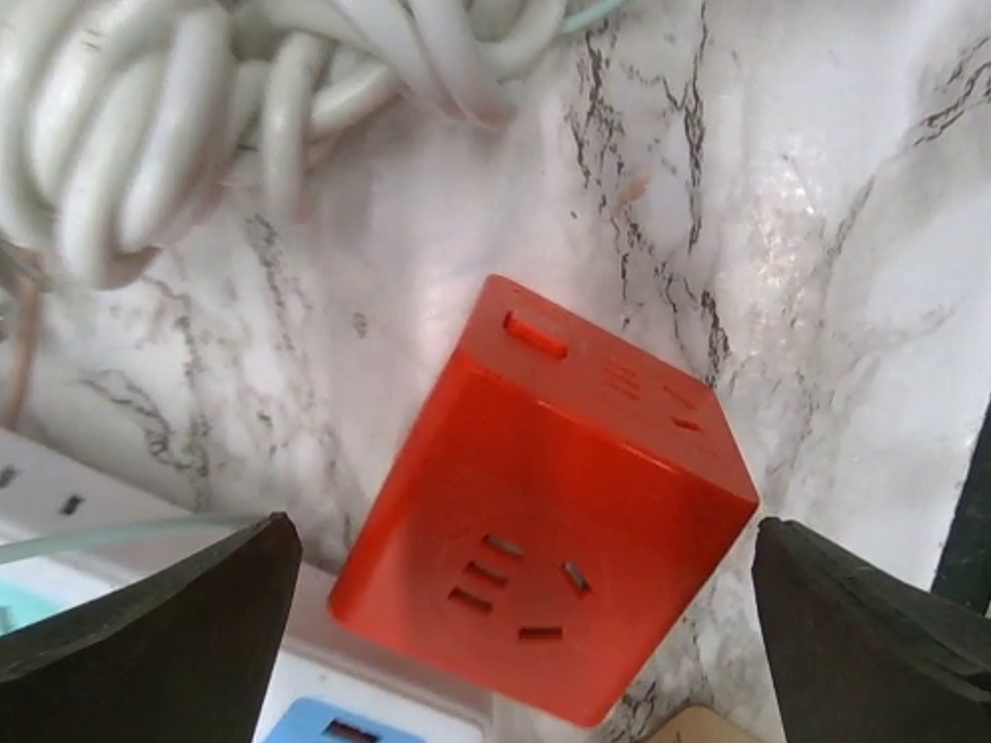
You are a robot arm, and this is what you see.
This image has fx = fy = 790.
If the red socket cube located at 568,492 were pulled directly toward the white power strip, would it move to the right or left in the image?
left
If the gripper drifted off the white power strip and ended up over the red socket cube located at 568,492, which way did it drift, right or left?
right
